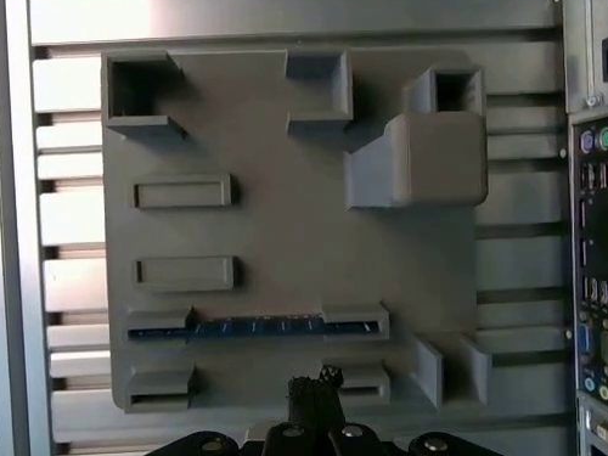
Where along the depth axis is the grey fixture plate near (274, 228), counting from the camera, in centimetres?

About 27.9 centimetres from the camera.

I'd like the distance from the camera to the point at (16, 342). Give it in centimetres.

The point at (16, 342) sits about 28.1 centimetres away.

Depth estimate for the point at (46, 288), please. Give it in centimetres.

Approximately 27.9 centimetres.

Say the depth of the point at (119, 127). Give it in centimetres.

Roughly 23.7 centimetres.

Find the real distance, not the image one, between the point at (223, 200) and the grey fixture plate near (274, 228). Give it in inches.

About 1.4 inches, straight-line.

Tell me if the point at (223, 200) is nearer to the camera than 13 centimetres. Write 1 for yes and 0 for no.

0

